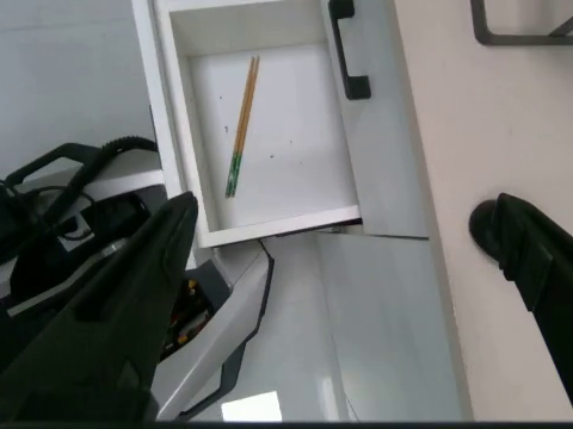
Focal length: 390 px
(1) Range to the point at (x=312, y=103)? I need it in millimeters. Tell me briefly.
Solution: 636 millimeters or so.
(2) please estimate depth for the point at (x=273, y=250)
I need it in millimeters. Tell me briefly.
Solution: It's roughly 971 millimeters from the lens.
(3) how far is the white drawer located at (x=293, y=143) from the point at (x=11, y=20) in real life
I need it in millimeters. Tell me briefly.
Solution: I'd say 862 millimeters.
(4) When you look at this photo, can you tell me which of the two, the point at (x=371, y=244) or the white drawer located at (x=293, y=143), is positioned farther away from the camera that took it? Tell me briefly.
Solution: the white drawer located at (x=293, y=143)
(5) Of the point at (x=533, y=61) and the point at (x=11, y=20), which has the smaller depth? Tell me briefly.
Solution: Going with the point at (x=533, y=61).
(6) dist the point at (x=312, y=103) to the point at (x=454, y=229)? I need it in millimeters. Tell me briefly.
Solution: roughly 452 millimeters
